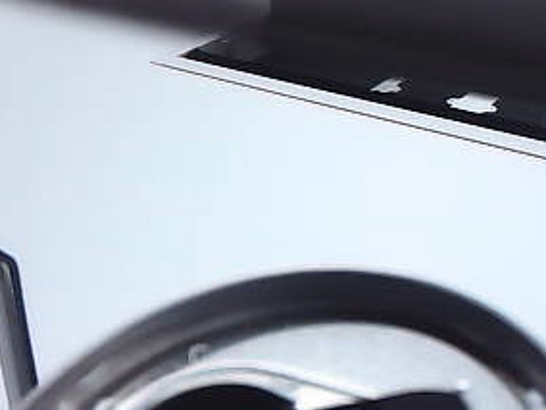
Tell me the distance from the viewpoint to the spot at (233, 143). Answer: 0.469 metres
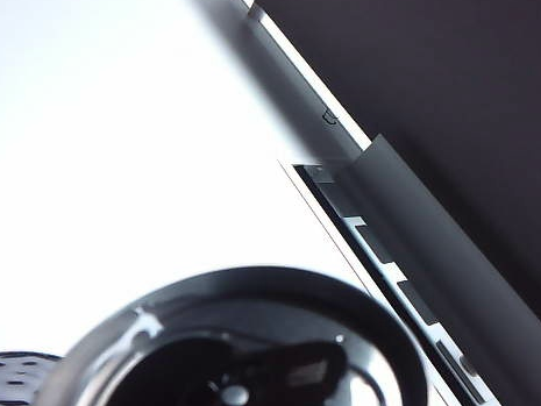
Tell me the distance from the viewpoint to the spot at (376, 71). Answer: 0.592 metres
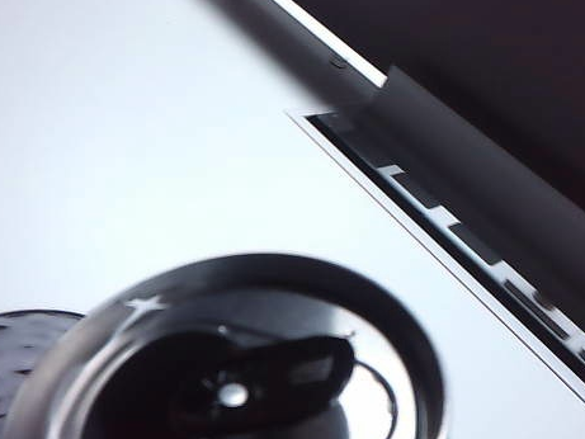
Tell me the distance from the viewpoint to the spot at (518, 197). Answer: 0.478 metres
